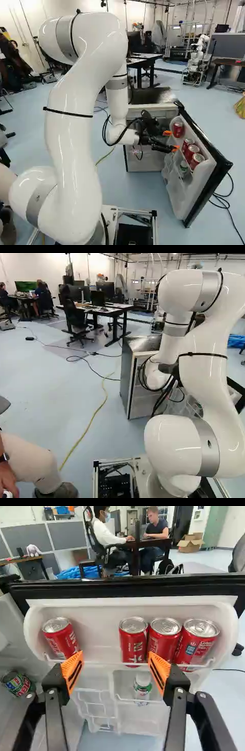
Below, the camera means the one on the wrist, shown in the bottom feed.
Which of the end can seen at (195,643) and the green-and-white drink seen at (142,688) is at the front, depth-wise?
A: the green-and-white drink
B: the end can
-> B: the end can
Where along the depth axis is the dark cylindrical can seen at (17,683), counting from the camera?
A: 15.8 inches
B: 22.6 inches
-> A: 15.8 inches
Along its longest axis, how long is the end can seen at (195,643)?
A: 3.4 inches
B: 1.8 inches
C: 1.0 inches
D: 6.4 inches
-> A: 3.4 inches
Q: distance between the green-and-white drink seen at (142,688) and the end can seen at (195,643)?
A: 1.9 inches
B: 7.7 inches
C: 4.8 inches
D: 3.0 inches
-> B: 7.7 inches
